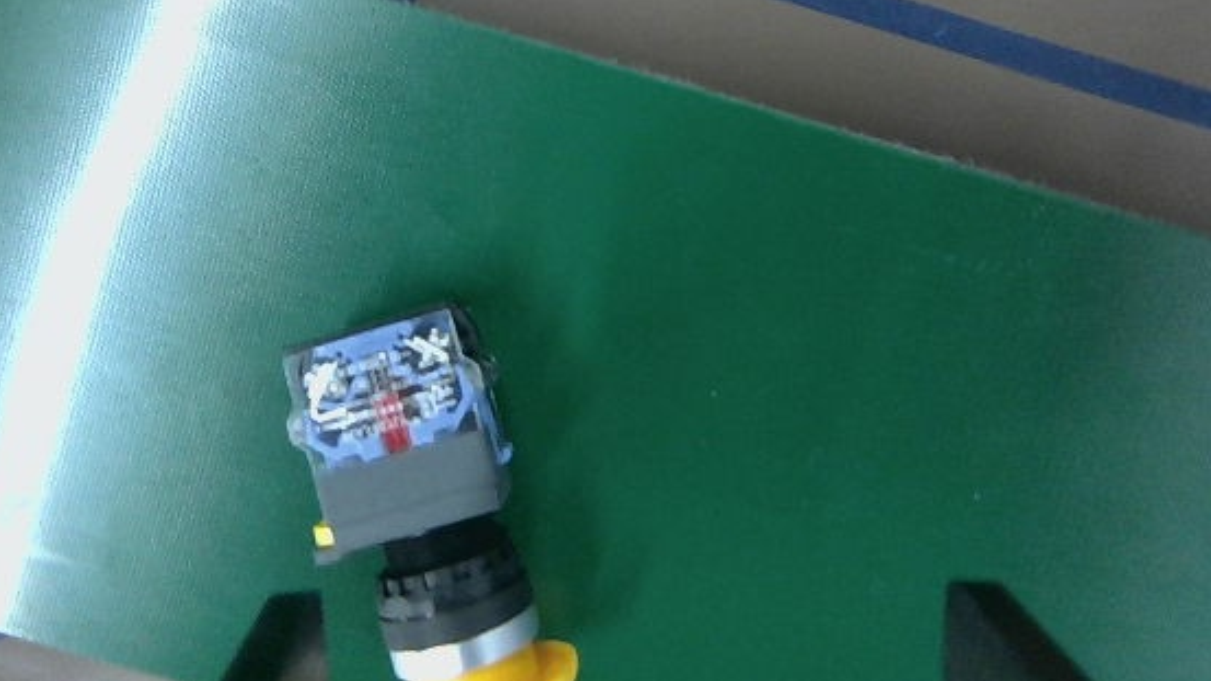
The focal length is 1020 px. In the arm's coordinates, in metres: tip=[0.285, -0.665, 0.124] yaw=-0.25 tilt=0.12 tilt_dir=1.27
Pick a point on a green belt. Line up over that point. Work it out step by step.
Green belt: at (833, 373)
Spot straight below the gripper: (610, 524)
Error right in the image ≈ 0.047 m
Error up in the image ≈ 0.031 m
Image right, in the arm's axes = (cos(yaw), sin(yaw)) = (cos(-0.25), sin(-0.25)) = (0.969, -0.247)
Image up, in the arm's axes = (-sin(yaw), cos(yaw)) = (0.247, 0.969)
Move = error right · image right + error up · image up = 0.047 · (0.969, -0.247) + 0.031 · (0.247, 0.969) = (0.053, 0.018) m
Target = tip + move = (0.285, -0.665) + (0.053, 0.018) = (0.338, -0.647) m
Length of the move = √(0.053² + 0.018²) = 0.056 m
Already lined up (within 0.02 m)? 0.056 ≥ 0.02, so no
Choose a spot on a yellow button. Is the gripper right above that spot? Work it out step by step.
Yellow button: at (423, 528)
Spot straight below the gripper: (610, 524)
Error right in the image ≈ -0.036 m
Error up in the image ≈ 0.005 m
Image right, in the arm's axes = (cos(yaw), sin(yaw)) = (cos(-0.25), sin(-0.25)) = (0.969, -0.247)
Image up, in the arm's axes = (-sin(yaw), cos(yaw)) = (0.247, 0.969)
Move = error right · image right + error up · image up = -0.036 · (0.969, -0.247) + 0.005 · (0.247, 0.969) = (-0.034, 0.014) m
Target = tip + move = (0.285, -0.665) + (-0.034, 0.014) = (0.251, -0.651) m
Length of the move = √((-0.034)² + 0.014²) = 0.037 m
Lined up (within 0.02 m)? 0.037 ≥ 0.02, so no
